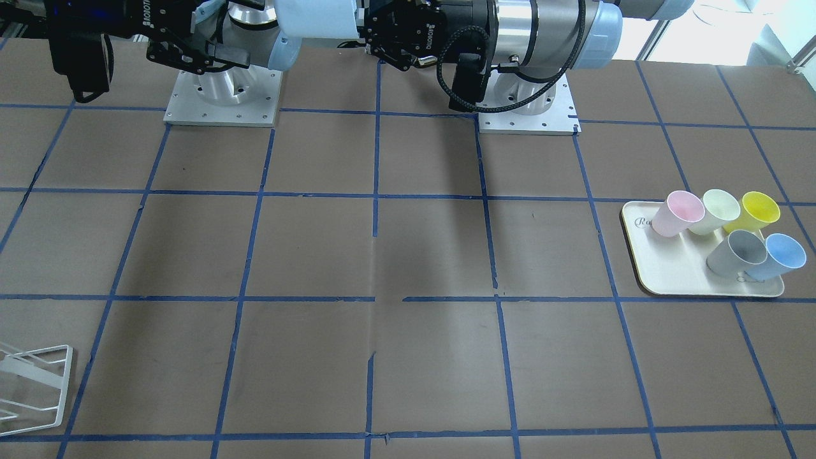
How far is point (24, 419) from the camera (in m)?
0.718
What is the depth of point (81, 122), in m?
1.038
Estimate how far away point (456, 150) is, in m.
1.041
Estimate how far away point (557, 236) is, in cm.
94.3
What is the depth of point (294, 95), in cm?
110.8
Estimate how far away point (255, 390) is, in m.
0.761
